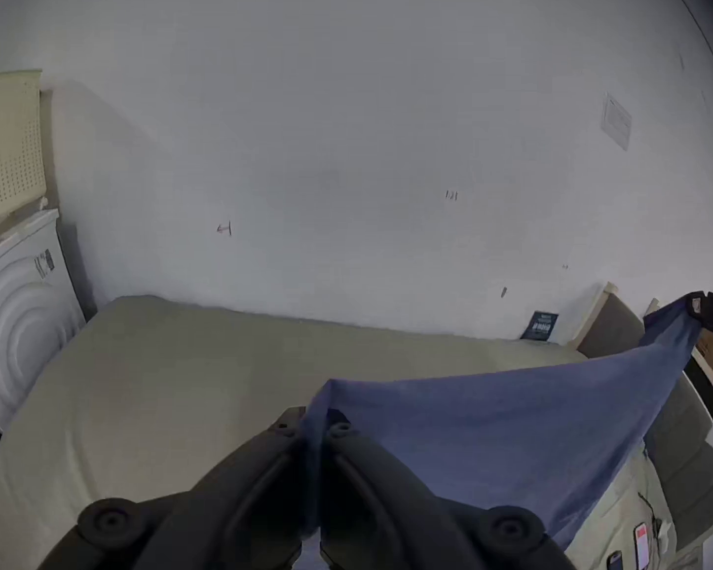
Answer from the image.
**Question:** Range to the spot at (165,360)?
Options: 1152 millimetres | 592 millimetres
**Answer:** 592 millimetres

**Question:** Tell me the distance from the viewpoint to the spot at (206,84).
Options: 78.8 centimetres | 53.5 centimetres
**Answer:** 53.5 centimetres

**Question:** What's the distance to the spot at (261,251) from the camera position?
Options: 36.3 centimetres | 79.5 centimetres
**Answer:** 79.5 centimetres

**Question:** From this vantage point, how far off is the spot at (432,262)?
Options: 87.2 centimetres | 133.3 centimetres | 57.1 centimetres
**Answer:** 87.2 centimetres

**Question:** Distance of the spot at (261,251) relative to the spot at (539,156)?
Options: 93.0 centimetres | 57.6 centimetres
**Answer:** 93.0 centimetres

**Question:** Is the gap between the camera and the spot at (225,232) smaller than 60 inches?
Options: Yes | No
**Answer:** Yes

